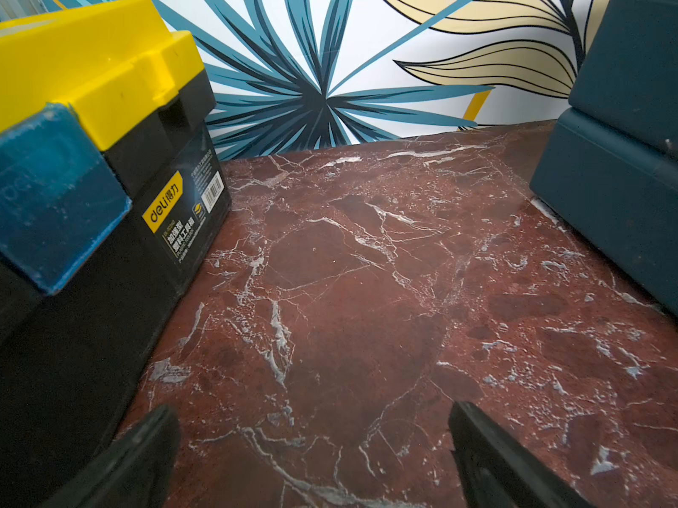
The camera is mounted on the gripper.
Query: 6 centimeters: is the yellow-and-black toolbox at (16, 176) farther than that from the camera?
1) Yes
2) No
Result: 1) Yes
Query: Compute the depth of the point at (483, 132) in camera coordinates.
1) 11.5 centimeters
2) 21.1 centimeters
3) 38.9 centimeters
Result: 3) 38.9 centimeters
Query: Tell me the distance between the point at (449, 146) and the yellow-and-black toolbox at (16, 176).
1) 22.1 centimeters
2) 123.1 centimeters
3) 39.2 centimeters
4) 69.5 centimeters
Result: 3) 39.2 centimeters
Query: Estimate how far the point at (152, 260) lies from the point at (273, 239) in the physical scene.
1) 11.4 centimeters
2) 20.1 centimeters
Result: 1) 11.4 centimeters
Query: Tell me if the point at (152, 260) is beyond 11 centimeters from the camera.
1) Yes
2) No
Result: 1) Yes
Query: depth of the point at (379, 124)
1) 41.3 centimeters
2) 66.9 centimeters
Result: 1) 41.3 centimeters
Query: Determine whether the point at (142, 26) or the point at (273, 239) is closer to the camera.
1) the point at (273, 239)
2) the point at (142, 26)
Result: 2) the point at (142, 26)
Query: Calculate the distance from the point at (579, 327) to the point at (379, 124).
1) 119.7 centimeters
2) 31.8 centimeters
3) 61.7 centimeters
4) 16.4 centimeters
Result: 2) 31.8 centimeters
